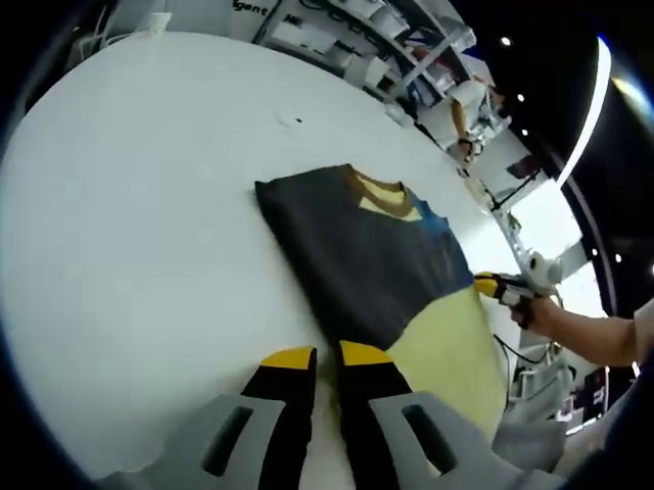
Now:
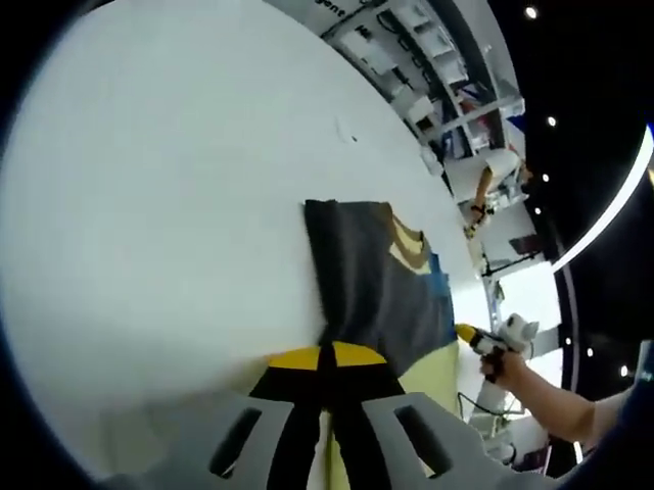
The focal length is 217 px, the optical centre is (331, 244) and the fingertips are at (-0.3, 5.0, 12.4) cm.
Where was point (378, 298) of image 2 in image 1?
[359, 254]
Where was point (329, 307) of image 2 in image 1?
[306, 280]
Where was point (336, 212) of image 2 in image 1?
[284, 188]
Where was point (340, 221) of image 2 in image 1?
[291, 194]
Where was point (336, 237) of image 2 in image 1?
[290, 211]
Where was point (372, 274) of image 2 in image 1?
[344, 234]
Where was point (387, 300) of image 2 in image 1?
[373, 253]
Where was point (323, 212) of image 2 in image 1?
[269, 192]
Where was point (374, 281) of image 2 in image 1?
[348, 239]
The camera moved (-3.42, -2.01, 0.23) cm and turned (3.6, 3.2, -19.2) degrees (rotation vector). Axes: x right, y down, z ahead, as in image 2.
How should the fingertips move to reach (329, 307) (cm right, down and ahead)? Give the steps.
In image 1: (306, 280)
Lens distortion: small
With the camera's turn undone = (306, 280) rotated by (-3.6, -3.2, 19.2) degrees = (280, 282)
Disparity in x = 280 - 329 = -49 px
Pixels from centre = 280 - 331 = -51 px
Depth = (focal length × move right - pixels from centre × move ahead) / disparity = (217 × (-3.42) - (-51) × 0.23) / (-49) = (-742.14 - (-11.73)) / (-49) = -730.41 / (-49) = 14.9 cm
Right of the camera ≈ -0.1 cm
Down from the camera ≈ 4.5 cm
From the fingertips = (right, down, depth) - fingertips = (-0.1, 4.5, 14.9) - (-0.3, 5.0, 12.4) = (0.2, -0.5, 2.5) cm
If I closed now, would that point be between the fingertips? no
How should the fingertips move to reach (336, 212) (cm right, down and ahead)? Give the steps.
In image 1: (284, 188)
Lens distortion: small
With the camera's turn undone = (284, 188) rotated by (-3.6, -3.2, 19.2) degrees = (291, 187)
Disparity in x = 291 - 336 = -45 px
Pixels from centre = 291 - 331 = -40 px
Depth = (focal length × move right - pixels from centre × move ahead) / disparity = (217 × (-3.42) - (-40) × 0.23) / (-45) = (-742.14 - (-9.2)) / (-45) = -732.94 / (-45) = 16.3 cm
Right of the camera = (x - centre x) × depth / focal length = (336 - 331) × 16.3 / 217 = 0.4 cm
Down from the camera = (y - centre y) × depth / focal length = (212 - 244) × 16.3 / 217 = -2.4 cm
From the fingertips = (right, down, depth) - fingertips = (0.4, -2.4, 16.3) - (-0.3, 5.0, 12.4) = (0.7, -7.4, 3.9) cm
If I closed now, would that point be between the fingertips? no
